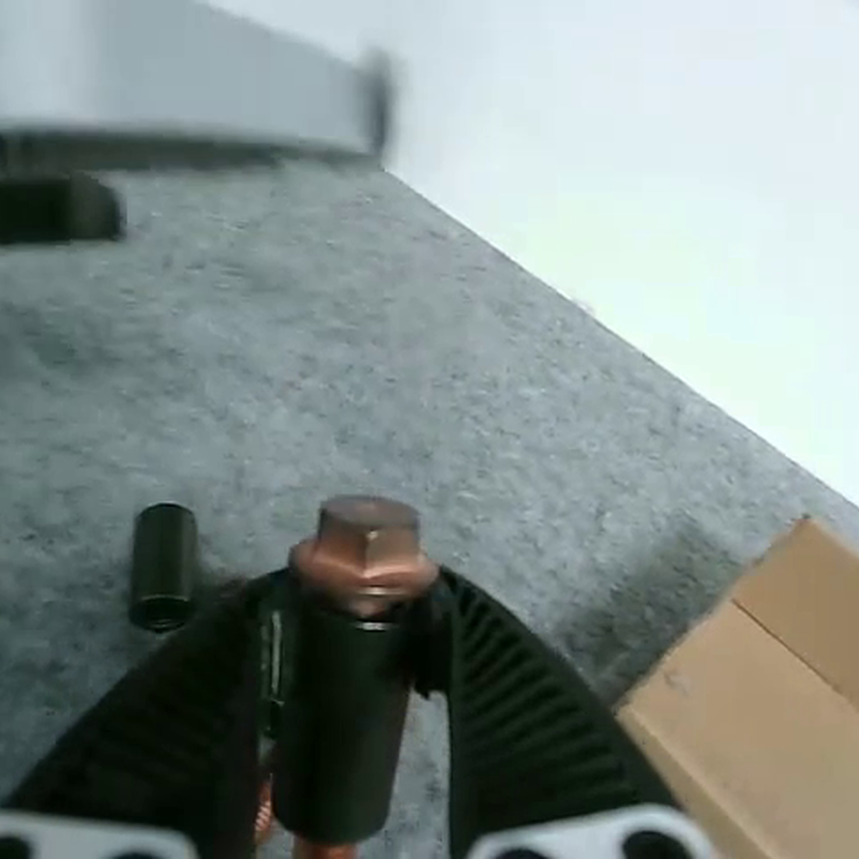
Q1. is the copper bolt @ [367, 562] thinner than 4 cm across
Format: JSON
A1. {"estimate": true}

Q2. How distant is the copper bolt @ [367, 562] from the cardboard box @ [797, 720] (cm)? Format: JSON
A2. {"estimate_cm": 24.6}

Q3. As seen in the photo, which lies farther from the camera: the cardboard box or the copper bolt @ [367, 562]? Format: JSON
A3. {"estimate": "cardboard box"}

